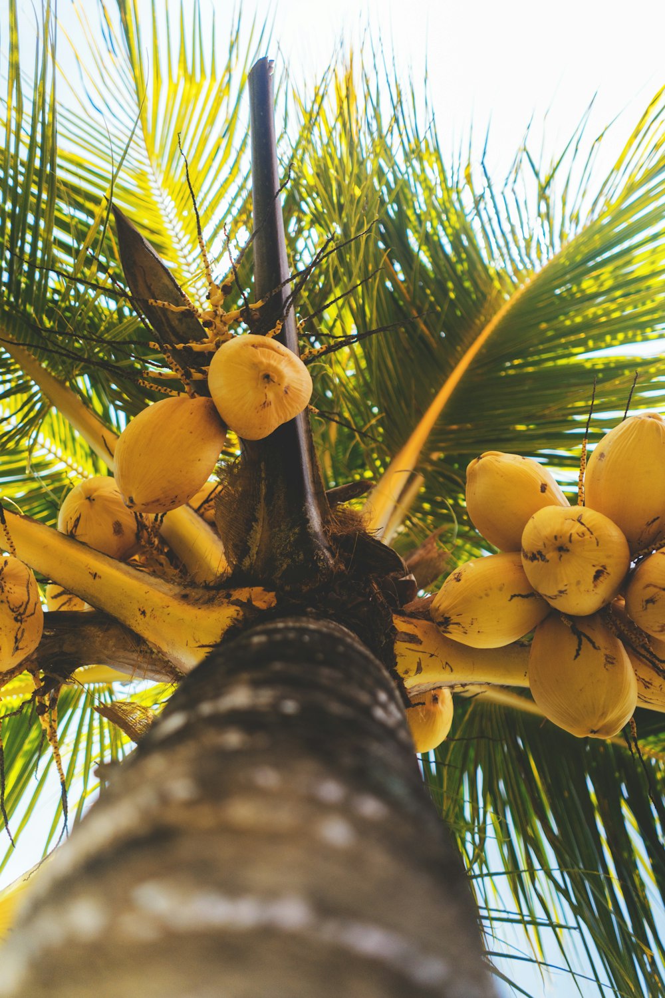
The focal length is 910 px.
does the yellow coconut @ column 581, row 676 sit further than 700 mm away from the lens yes
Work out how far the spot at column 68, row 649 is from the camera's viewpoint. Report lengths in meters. It's roughly 1.514 m from the lens.
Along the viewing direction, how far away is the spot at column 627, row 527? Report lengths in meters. The spot at column 627, row 527 sits about 1.452 m away.
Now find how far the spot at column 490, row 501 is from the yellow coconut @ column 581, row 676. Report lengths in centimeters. The distance is about 32.2 cm.
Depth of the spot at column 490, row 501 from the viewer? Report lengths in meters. The camera is 1.530 m from the spot at column 490, row 501.
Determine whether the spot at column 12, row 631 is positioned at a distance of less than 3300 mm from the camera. yes
